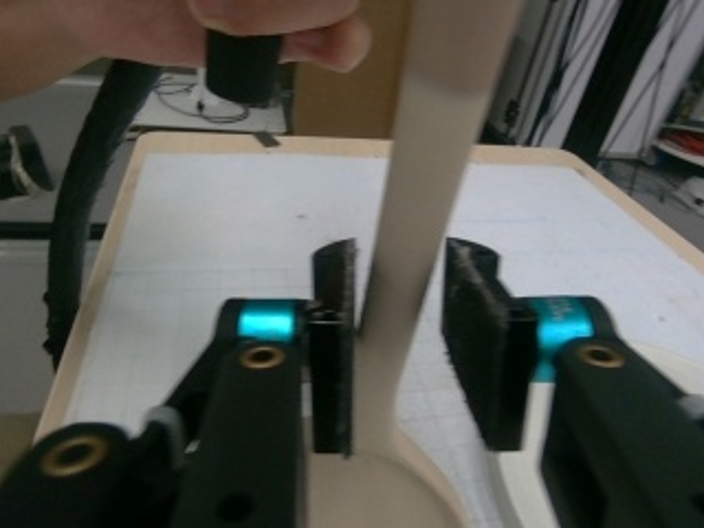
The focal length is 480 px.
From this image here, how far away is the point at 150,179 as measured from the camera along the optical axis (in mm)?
449

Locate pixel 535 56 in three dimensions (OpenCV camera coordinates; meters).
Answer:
(0.739, -0.838, 1.912)

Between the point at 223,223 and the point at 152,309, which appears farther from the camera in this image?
the point at 223,223

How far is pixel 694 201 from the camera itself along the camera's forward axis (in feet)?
7.380

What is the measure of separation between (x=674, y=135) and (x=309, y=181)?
2765mm

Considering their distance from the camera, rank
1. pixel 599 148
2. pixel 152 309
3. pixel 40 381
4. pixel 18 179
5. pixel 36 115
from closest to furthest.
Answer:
pixel 152 309, pixel 40 381, pixel 599 148, pixel 18 179, pixel 36 115

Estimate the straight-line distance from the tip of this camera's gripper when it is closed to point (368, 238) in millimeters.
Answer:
305

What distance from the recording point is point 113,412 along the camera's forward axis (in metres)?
0.248

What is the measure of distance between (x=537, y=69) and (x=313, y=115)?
0.911 metres

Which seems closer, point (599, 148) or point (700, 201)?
point (599, 148)

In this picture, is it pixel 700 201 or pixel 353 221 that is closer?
pixel 353 221

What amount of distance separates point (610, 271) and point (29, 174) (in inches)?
75.55

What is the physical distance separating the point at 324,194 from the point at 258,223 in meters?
0.084

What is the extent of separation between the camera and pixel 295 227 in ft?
1.358

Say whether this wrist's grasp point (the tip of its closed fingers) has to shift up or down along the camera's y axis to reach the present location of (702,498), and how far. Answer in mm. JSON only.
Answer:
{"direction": "down", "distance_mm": 16}

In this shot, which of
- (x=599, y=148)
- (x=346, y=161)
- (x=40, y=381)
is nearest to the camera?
(x=346, y=161)

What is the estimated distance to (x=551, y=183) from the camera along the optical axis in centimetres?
56.1

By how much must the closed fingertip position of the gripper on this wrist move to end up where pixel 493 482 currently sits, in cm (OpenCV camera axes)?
(6.3, 10.4, 12.8)

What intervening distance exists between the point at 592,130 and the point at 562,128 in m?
0.110

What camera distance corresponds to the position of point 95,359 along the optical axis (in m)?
0.274

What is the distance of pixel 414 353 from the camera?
31.1 centimetres

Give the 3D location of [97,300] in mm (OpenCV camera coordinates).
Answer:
(-167, 24, 313)

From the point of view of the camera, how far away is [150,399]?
0.845 ft

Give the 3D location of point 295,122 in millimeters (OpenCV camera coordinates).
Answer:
(-222, -562, 1891)

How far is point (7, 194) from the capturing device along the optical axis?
1664 millimetres

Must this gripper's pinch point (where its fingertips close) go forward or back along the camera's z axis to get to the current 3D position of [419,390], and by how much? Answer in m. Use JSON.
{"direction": "forward", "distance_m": 0.173}

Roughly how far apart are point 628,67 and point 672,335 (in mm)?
1097
